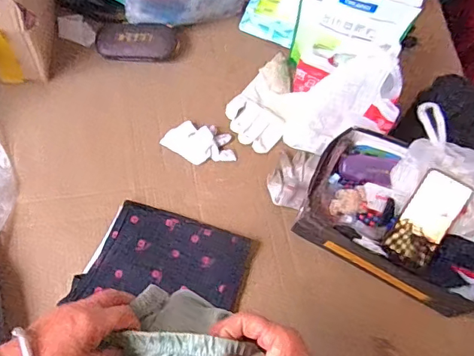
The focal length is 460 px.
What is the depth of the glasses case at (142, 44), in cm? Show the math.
Edge pixels: (95, 40), (178, 44)
Actual span: about 17.6 cm
Span in the image = sqrt((178 - 95)^2 + (44 - 40)^2) = 83 px
Depth = focal length * actual span / span in the image = 460 * 17.6 / 83 = 97.5 cm
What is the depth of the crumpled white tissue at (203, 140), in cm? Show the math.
Edge pixels: (159, 140), (236, 156)
Actual span: about 15.6 cm
Span in the image = sqrt((236 - 159)^2 + (156 - 140)^2) = 79 px
Depth = focal length * actual span / span in the image = 460 * 15.6 / 79 = 90.8 cm
